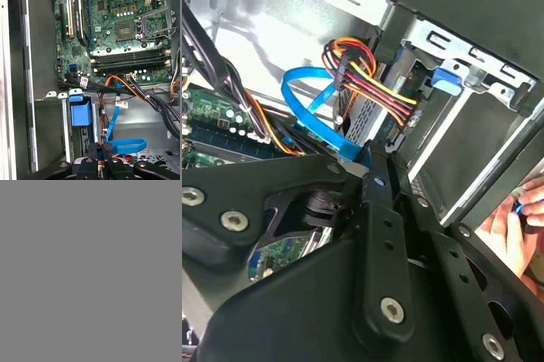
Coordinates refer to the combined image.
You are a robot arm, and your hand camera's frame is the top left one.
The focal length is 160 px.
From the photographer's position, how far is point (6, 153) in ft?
1.288

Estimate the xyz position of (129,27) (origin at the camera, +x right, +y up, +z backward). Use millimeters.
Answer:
(86, 137, -335)

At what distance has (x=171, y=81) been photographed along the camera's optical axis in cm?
31.4

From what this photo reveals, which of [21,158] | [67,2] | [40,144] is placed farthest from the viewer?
[67,2]

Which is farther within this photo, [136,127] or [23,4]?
[136,127]

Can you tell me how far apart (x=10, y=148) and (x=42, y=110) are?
0.675 ft

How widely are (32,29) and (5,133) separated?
11.45 inches

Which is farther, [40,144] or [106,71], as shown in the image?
[106,71]

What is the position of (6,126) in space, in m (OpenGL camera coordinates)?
(-0.218, -0.094, -0.397)

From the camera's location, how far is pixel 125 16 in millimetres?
339

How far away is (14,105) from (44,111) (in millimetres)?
82

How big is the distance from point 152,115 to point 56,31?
0.292 metres

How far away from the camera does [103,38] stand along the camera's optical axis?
34.6 centimetres

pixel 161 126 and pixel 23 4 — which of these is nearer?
pixel 23 4

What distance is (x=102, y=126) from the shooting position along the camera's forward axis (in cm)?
27.2

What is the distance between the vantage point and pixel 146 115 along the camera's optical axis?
33.8cm

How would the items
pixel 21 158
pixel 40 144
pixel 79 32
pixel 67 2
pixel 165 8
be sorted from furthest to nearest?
pixel 67 2
pixel 165 8
pixel 79 32
pixel 40 144
pixel 21 158

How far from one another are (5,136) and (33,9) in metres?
0.319

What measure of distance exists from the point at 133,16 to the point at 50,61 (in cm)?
20.3

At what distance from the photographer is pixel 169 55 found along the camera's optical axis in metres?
0.303

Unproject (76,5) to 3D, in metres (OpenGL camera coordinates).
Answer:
(-0.025, 0.158, -0.288)

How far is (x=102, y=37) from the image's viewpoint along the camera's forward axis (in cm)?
34.7

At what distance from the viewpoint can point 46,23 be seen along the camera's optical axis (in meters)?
0.316
